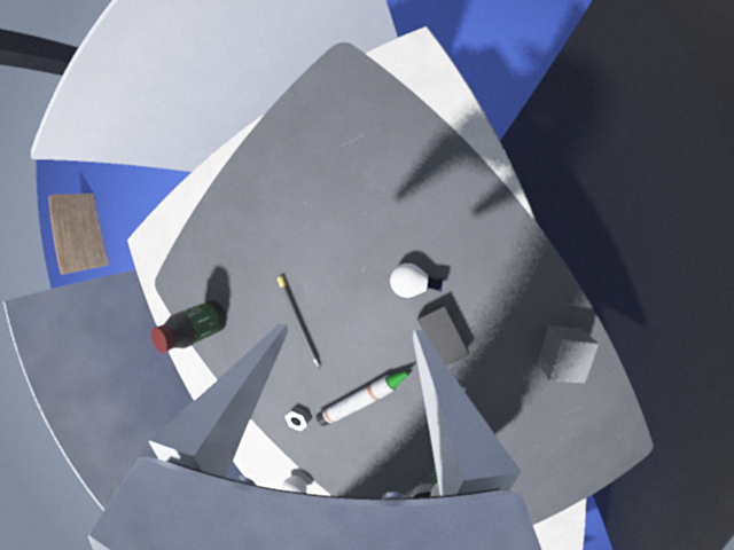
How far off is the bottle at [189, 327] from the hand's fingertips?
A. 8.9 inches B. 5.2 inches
A.
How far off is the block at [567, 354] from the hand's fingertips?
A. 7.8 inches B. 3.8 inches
A.
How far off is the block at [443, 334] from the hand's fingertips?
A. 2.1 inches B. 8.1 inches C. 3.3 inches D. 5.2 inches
D.
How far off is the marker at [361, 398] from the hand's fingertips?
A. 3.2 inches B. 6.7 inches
B.
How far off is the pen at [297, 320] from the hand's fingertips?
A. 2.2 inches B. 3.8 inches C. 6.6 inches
C.
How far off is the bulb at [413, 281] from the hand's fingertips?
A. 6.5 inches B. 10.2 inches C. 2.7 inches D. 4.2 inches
D.
